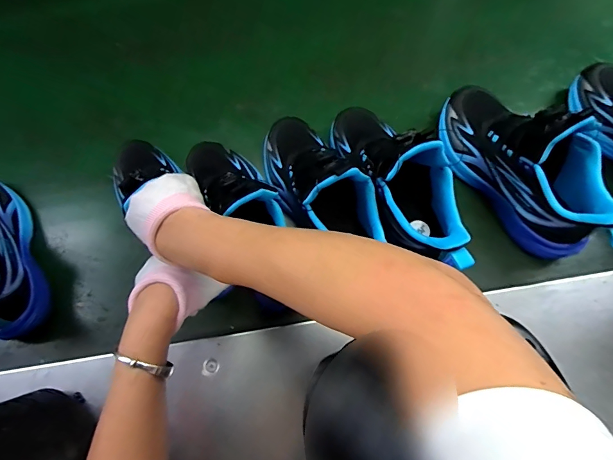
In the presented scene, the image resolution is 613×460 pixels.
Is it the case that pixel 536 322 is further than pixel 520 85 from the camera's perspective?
No

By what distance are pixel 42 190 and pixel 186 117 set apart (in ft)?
0.84

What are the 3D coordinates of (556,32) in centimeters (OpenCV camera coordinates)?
(39.4, -31.5, 66.1)

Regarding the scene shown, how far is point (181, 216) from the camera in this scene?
345 mm

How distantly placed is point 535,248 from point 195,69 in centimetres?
57.1

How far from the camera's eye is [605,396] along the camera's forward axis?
47.4 centimetres

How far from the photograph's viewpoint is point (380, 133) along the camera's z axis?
0.50m

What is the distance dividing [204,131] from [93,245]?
0.24 metres

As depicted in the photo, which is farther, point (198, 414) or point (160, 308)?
point (198, 414)

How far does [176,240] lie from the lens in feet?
1.13

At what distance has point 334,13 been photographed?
2.184 feet

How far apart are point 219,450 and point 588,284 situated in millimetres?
482

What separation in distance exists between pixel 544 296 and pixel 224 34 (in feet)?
2.01

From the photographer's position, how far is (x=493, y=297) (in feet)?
1.61

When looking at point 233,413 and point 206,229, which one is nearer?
point 206,229

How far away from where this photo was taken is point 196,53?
652mm

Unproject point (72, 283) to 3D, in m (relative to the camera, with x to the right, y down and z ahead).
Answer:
(-0.326, 0.074, 0.515)

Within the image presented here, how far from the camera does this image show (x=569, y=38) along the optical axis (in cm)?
64.8

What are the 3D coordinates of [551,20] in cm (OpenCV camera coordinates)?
(39.7, -34.3, 67.9)

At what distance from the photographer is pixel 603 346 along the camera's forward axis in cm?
47.7

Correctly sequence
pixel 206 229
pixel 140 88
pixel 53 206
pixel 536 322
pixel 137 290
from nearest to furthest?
pixel 206 229, pixel 137 290, pixel 536 322, pixel 53 206, pixel 140 88

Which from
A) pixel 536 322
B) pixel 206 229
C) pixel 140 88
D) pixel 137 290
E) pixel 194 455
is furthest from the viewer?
pixel 140 88

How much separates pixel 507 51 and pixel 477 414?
626 millimetres
